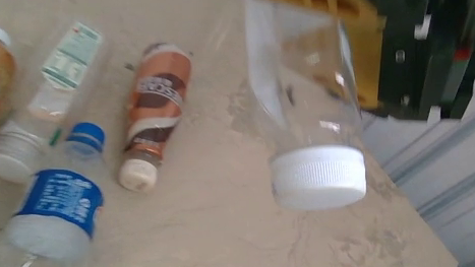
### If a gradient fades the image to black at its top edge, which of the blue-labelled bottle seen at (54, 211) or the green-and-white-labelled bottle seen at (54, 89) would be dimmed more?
the green-and-white-labelled bottle

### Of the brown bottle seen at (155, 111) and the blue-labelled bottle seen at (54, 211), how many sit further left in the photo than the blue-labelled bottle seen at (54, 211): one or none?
none

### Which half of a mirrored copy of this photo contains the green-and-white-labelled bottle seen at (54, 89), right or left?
right

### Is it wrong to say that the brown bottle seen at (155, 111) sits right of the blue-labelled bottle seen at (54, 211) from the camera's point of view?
no

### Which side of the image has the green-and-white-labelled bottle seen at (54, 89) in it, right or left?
left

